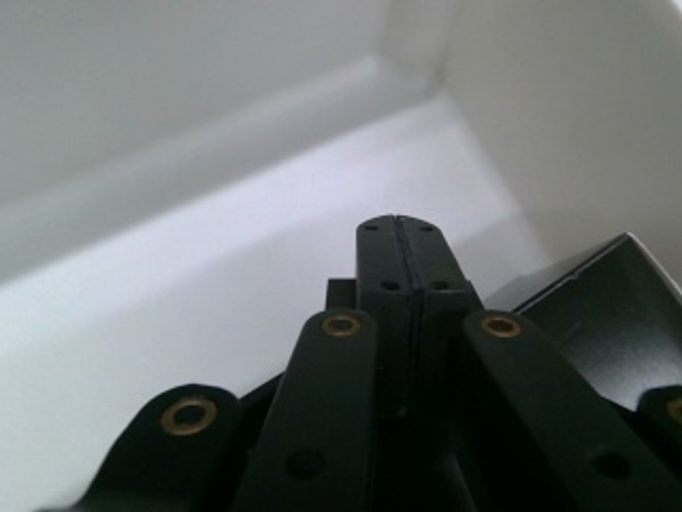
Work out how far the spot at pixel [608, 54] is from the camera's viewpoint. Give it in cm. About 9.9 cm.
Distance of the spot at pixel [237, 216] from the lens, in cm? About 15.3 cm.
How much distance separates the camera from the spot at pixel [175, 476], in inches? About 2.0 in.
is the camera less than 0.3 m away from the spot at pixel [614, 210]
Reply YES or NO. YES.
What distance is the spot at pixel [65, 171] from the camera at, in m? About 0.147 m.
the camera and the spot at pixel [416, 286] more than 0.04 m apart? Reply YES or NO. YES.
